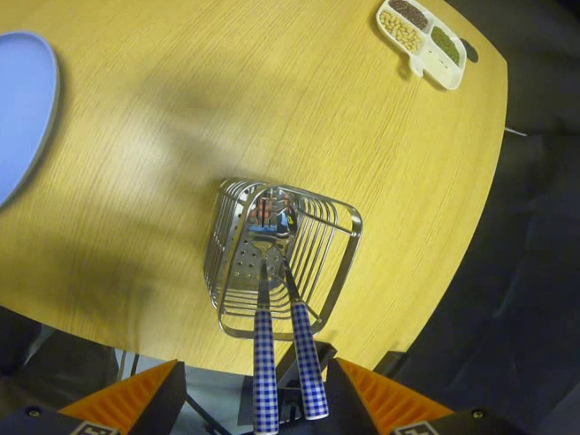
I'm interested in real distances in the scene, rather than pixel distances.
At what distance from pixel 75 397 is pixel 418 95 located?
67.9 centimetres

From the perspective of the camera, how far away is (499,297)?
45.8 centimetres

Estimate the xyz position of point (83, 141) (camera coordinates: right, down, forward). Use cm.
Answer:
(-17.1, -8.1, 19.3)

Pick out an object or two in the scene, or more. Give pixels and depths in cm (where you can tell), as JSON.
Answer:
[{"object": "table", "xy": [220, 91], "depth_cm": 23.0}, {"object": "wire cutlery holder", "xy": [282, 255]}]

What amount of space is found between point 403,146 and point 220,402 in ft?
4.353

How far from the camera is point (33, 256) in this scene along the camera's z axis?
188 millimetres

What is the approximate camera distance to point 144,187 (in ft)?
0.731

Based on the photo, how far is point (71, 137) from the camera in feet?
0.616

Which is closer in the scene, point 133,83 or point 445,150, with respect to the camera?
point 133,83

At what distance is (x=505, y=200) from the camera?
439mm

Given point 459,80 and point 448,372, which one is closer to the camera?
point 459,80

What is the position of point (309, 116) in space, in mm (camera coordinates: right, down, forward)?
(20, -112, 264)

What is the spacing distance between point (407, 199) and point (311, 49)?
21.9 cm

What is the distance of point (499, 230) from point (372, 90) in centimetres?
38.0

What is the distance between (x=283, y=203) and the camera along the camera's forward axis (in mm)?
254

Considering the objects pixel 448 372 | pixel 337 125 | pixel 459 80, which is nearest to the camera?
pixel 337 125

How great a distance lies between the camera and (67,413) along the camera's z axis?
5.5 cm

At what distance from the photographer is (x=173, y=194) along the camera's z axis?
23.4 cm
